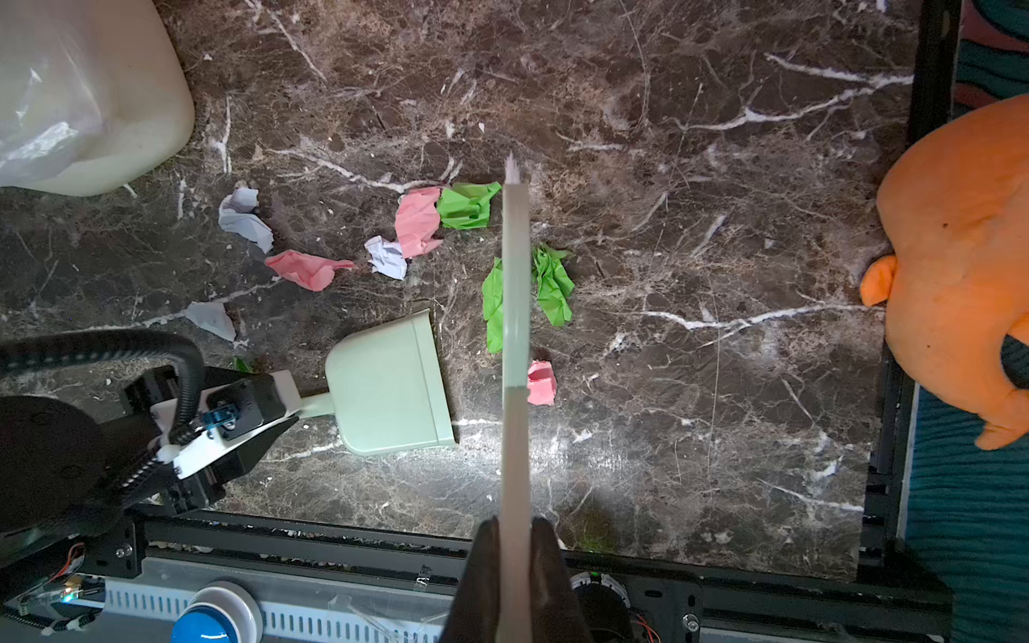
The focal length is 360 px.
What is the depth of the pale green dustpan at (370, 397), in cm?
34.2
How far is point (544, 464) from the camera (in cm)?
35.5
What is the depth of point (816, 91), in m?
0.302
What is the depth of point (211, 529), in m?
0.408
